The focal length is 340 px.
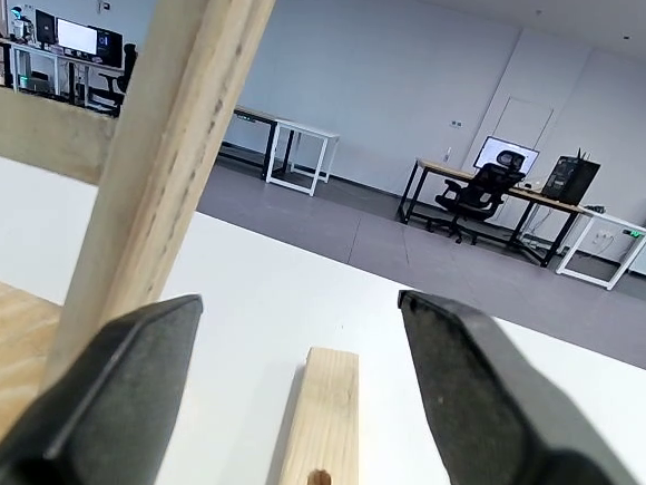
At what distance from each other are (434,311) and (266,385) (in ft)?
0.59

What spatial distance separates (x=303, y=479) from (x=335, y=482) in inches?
0.58

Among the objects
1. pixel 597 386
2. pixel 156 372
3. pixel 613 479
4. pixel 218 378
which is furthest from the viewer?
pixel 597 386

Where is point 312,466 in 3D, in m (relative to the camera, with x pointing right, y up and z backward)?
(-0.005, -0.105, -0.154)

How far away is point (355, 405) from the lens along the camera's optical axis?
0.19 m

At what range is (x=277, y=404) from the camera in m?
0.21

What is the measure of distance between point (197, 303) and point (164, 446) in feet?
0.12

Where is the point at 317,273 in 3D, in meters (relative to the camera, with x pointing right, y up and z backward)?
(-0.006, -0.037, -0.391)

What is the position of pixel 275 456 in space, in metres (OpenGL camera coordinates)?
(-0.026, -0.119, -0.181)

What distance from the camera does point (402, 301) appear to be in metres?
0.10

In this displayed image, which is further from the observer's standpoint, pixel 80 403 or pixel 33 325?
pixel 33 325

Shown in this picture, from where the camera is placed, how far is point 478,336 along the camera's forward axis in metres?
0.07

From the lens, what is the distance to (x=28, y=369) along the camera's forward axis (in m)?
0.17

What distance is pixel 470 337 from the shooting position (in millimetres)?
66

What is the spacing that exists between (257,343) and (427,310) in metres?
0.20

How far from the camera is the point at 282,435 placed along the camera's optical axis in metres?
0.19

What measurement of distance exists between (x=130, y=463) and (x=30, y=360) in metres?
0.17

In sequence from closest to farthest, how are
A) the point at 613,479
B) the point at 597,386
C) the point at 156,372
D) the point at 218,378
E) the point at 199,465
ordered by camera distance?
the point at 613,479, the point at 156,372, the point at 199,465, the point at 218,378, the point at 597,386

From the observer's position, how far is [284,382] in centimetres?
23.1

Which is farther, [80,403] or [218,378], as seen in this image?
[218,378]

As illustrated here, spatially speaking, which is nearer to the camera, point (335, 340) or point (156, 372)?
point (156, 372)

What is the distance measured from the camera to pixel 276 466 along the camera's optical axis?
0.578ft

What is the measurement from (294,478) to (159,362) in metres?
0.11
